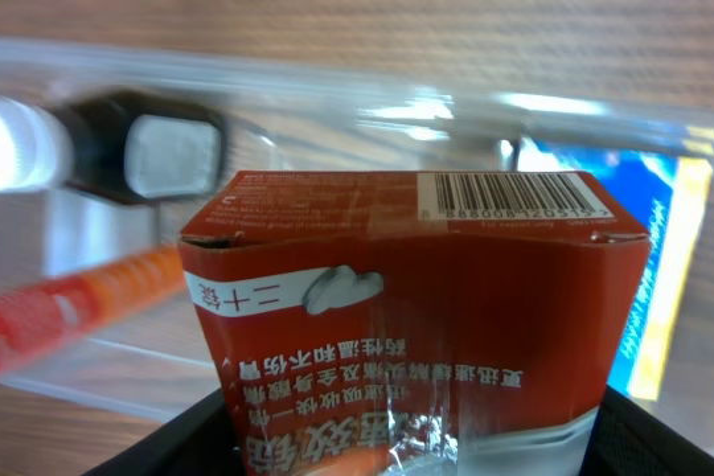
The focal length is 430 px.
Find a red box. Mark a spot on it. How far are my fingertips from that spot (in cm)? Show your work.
Where the fingertips would meet: at (410, 393), depth ≈ 9.5 cm
Red box: at (413, 295), depth ≈ 6.6 cm
Forward = object depth - fingertip depth = 6.6 - 9.5 = -2.9 cm
Right of the fingertips ≈ 0.0 cm
Down from the fingertips ≈ -2.6 cm
Distance = √(forward² + right² + down²) = √((-2.9)² + 0.0² + (-2.6)²) = 3.9 cm
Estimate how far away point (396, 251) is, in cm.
6.3
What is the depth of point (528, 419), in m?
0.07
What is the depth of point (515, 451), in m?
0.08
